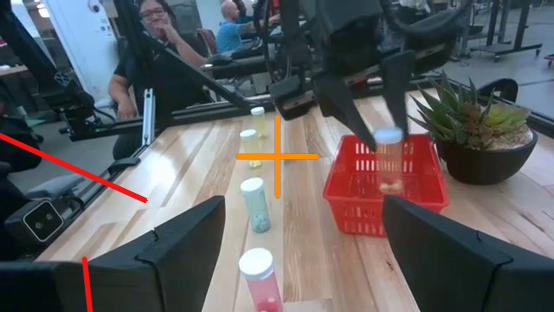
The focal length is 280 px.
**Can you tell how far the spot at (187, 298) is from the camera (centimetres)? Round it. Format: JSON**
{"result_cm": 7}

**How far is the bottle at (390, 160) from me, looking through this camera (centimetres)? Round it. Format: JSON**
{"result_cm": 25}

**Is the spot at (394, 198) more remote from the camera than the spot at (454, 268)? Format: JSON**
{"result": true}

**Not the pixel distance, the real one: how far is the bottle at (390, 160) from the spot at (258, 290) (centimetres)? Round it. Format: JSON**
{"result_cm": 16}

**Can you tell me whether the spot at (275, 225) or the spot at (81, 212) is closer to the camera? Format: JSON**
{"result": "spot at (275, 225)"}

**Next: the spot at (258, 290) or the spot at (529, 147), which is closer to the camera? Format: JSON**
{"result": "spot at (258, 290)"}

